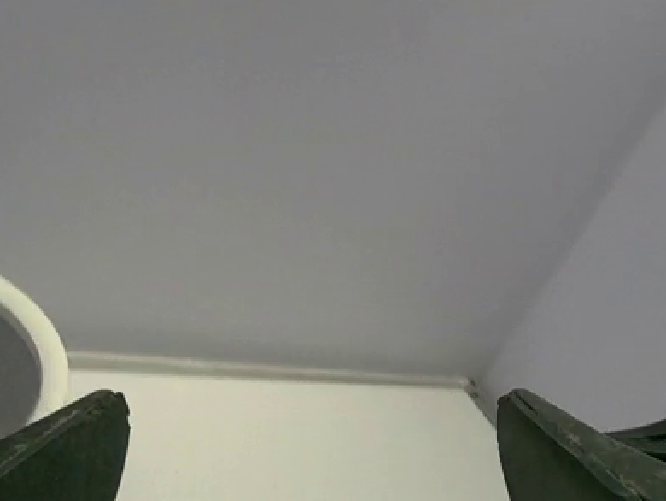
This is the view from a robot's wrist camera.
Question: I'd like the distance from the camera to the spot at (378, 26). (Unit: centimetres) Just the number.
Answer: 74.8

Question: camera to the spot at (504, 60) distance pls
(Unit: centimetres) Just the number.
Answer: 83.3

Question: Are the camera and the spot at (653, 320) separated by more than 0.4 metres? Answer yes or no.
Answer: Yes

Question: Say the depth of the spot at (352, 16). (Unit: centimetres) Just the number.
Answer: 73.1

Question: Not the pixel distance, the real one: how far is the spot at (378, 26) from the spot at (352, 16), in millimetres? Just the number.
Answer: 33

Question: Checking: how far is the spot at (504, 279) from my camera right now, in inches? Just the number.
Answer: 42.0

